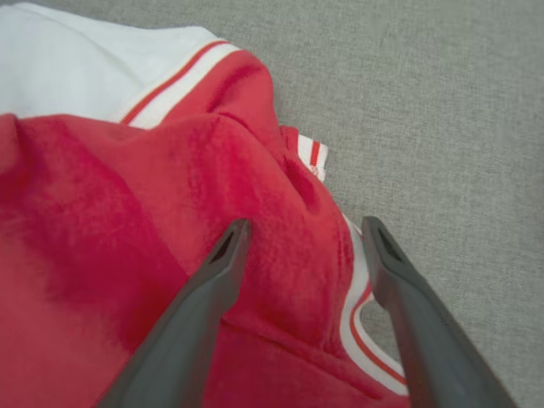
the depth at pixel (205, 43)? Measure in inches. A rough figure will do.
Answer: That's 5 inches.
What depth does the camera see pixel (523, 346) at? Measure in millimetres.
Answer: Looks like 121 millimetres.
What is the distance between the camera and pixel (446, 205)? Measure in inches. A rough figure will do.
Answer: About 5 inches from the camera.
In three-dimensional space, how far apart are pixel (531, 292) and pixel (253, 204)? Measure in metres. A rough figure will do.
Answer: It comes to 0.14 metres.
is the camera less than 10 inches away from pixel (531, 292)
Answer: yes
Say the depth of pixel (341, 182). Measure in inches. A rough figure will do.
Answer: Estimated at 5 inches.
